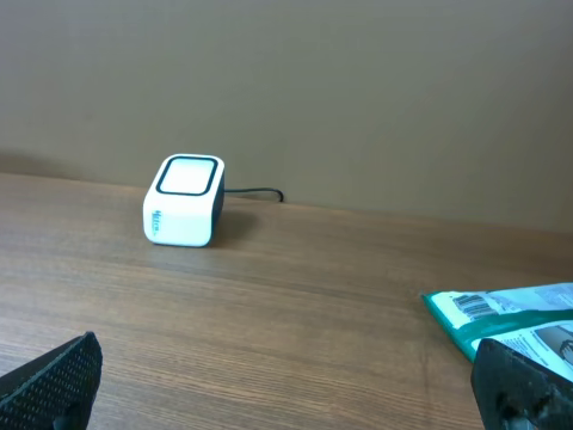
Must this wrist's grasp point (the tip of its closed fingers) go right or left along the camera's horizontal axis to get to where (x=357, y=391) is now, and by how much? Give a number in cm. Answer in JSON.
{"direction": "right", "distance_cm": 5.8}

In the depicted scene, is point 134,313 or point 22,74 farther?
point 22,74

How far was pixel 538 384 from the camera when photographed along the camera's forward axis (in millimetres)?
71

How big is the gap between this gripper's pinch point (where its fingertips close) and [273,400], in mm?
235

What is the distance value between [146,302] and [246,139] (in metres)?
0.313

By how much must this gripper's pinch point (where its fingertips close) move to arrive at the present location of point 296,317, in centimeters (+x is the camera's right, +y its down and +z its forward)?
(1.1, 6.9, 29.7)

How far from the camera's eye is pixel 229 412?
290 millimetres

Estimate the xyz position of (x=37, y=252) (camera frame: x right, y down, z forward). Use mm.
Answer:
(-311, 47, 480)

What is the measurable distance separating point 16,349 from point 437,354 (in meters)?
0.377

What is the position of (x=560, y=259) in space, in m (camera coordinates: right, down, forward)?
(0.369, 0.060, 0.518)

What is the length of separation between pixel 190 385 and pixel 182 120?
0.434 m

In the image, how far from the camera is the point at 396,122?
0.568 meters

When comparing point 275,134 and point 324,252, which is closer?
point 324,252

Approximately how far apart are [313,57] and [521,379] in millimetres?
536

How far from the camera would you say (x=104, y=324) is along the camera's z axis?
0.370 meters

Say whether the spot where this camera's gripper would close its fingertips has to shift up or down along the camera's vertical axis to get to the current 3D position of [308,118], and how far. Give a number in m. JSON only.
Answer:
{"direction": "up", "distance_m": 0.180}

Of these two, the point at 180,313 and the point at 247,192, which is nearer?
the point at 180,313

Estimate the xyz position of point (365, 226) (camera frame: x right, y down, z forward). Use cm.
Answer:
(11.9, 1.7, 58.2)

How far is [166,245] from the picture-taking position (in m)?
0.507

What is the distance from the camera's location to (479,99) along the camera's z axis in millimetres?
536

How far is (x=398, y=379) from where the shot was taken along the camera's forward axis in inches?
12.79

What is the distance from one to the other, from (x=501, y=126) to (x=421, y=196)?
5.85 inches

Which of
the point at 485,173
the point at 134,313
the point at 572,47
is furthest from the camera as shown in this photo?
the point at 485,173

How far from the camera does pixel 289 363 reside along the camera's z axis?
1.104 feet

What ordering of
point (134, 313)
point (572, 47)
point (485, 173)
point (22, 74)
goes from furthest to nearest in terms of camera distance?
point (22, 74), point (485, 173), point (572, 47), point (134, 313)

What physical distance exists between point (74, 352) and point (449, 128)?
57.4 cm

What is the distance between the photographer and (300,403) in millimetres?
301
